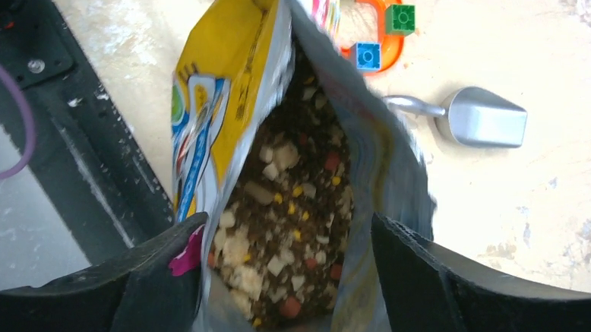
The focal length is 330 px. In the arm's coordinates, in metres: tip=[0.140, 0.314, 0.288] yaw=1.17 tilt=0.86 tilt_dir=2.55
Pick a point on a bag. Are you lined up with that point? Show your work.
Bag: at (234, 71)
Spot straight below the gripper: (242, 204)
Gap right in the image ≈ -0.024 m
Gap up in the image ≈ 0.081 m
Image right, in the arm's axes = (cos(yaw), sin(yaw)) = (cos(1.17), sin(1.17)) = (0.390, 0.921)
Image up, in the arm's axes = (-sin(yaw), cos(yaw)) = (-0.921, 0.390)
Move = gap right × image right + gap up × image up = -0.024 × (0.390, 0.921) + 0.081 × (-0.921, 0.390) = (-0.084, 0.009) m
Goal = tip + move = (0.140, 0.314) + (-0.084, 0.009) = (0.056, 0.323) m
Distance to move = √((-0.084)² + 0.009²) = 0.084 m
Lined up (within 0.02 m)? 0.084 ≥ 0.02, so no
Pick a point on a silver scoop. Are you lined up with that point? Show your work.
Silver scoop: at (480, 121)
Spot straight below the gripper: (242, 204)
Gap right in the image ≈ 0.331 m
Gap up in the image ≈ 0.116 m
Image right, in the arm's axes = (cos(yaw), sin(yaw)) = (cos(1.17), sin(1.17)) = (0.390, 0.921)
Image up, in the arm's axes = (-sin(yaw), cos(yaw)) = (-0.921, 0.390)
Move = gap right × image right + gap up × image up = 0.331 × (0.390, 0.921) + 0.116 × (-0.921, 0.390) = (0.022, 0.350) m
Goal = tip + move = (0.140, 0.314) + (0.022, 0.350) = (0.162, 0.664) m
Distance to move = √(0.022² + 0.350²) = 0.351 m
Lined up (within 0.02 m)? 0.351 ≥ 0.02, so no
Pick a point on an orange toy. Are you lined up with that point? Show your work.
Orange toy: at (390, 49)
Spot straight below the gripper: (242, 204)
Gap right in the image ≈ 0.190 m
Gap up in the image ≈ 0.204 m
Image right, in the arm's axes = (cos(yaw), sin(yaw)) = (cos(1.17), sin(1.17)) = (0.390, 0.921)
Image up, in the arm's axes = (-sin(yaw), cos(yaw)) = (-0.921, 0.390)
Move = gap right × image right + gap up × image up = 0.190 × (0.390, 0.921) + 0.204 × (-0.921, 0.390) = (-0.114, 0.255) m
Goal = tip + move = (0.140, 0.314) + (-0.114, 0.255) = (0.026, 0.569) m
Distance to move = √((-0.114)² + 0.255²) = 0.279 m
Lined up (within 0.02 m)? 0.279 ≥ 0.02, so no
